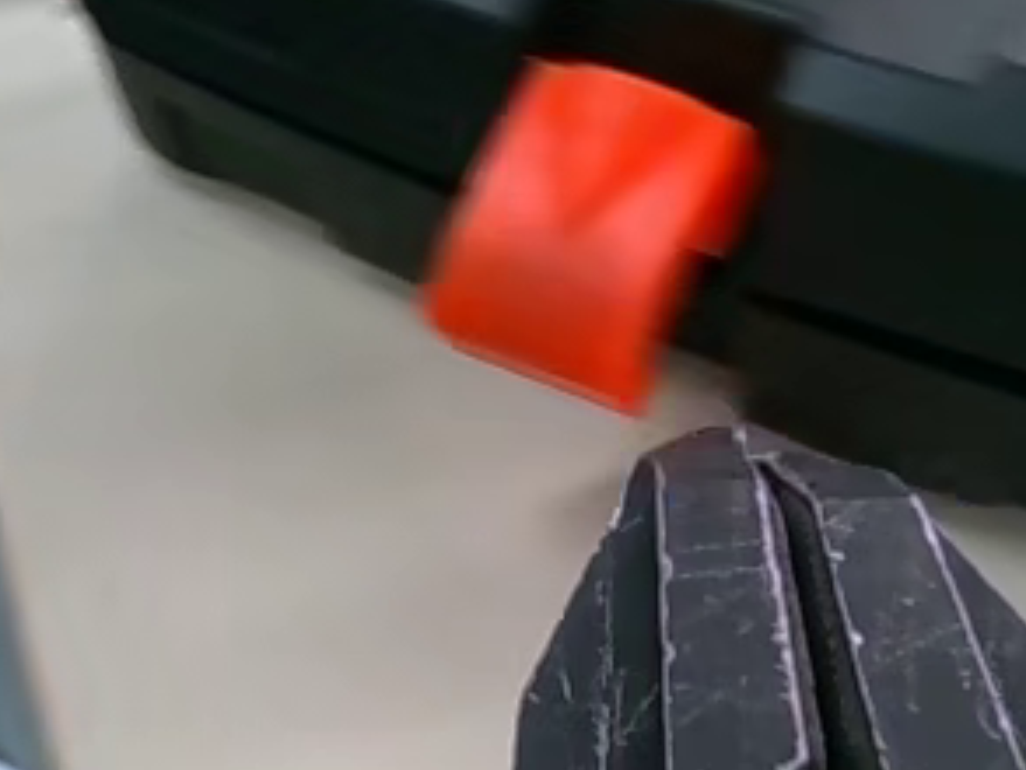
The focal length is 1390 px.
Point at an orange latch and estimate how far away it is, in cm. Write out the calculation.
Position in the image: (611, 180)
Edge pixels: (521, 368), (660, 90)
Apparent span = sqrt((660 - 521)**2 + (368 - 90)**2) = 311 px
True span ~ 3.7 cm
Depth = focal length * true span / apparent span = 1390 * 3.7 / 311 = 16.5 cm
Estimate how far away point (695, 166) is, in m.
0.16
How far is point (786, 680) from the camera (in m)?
0.07
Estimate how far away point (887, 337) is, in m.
0.18
